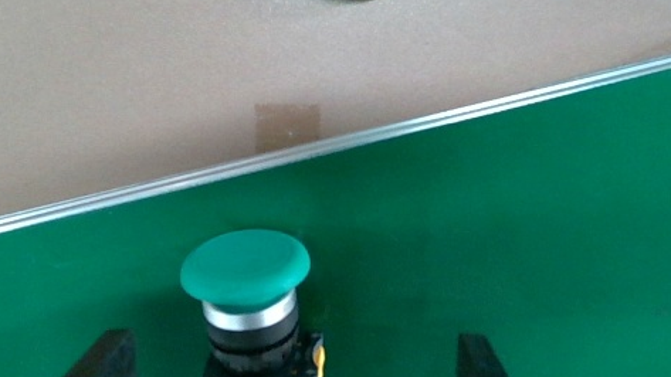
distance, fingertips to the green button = 29 millimetres
